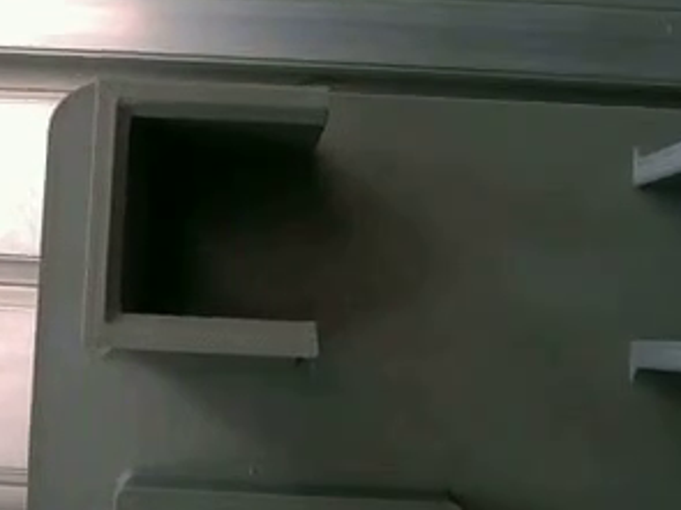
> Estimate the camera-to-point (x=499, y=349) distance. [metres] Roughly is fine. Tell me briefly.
Somewhere near 0.17 meters.
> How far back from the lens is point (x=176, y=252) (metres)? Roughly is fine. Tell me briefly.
The camera is 0.16 meters from point (x=176, y=252).
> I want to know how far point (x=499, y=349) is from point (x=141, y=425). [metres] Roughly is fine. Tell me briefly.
About 0.07 meters.
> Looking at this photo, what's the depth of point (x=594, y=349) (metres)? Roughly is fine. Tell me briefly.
Approximately 0.17 meters.
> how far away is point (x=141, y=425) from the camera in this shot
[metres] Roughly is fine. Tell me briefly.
Roughly 0.16 meters from the viewpoint.
